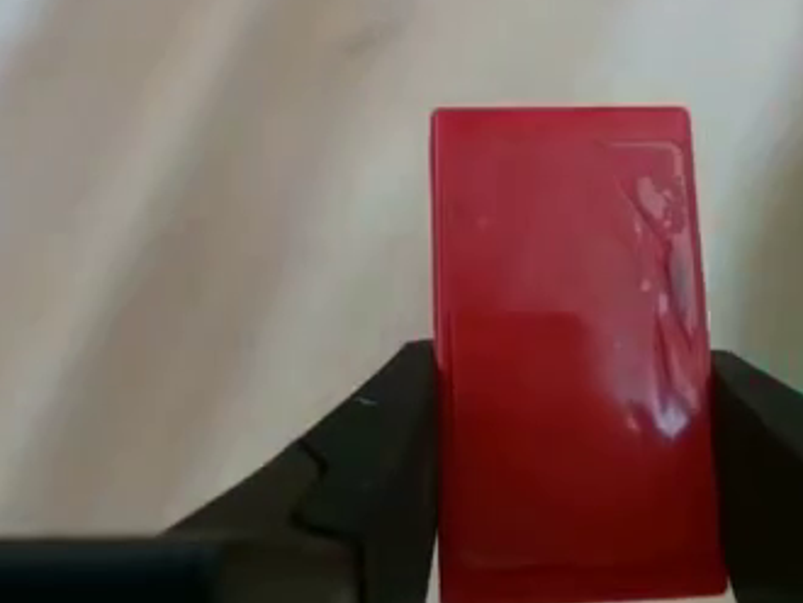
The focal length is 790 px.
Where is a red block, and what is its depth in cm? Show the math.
Pixel: (580, 497)
Edges: (572, 110), (583, 601)
Size in the image = √((583 − 572)² + (601 − 110)²) = 491 px
Physical size ≈ 5.9 cm
Distance from the camera = focal length × physical size ÷ size in the image = 790 × 5.9 ÷ 491 = 9.5 cm
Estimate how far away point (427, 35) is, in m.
0.20
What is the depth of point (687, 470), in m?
0.09
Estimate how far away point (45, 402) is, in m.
0.17
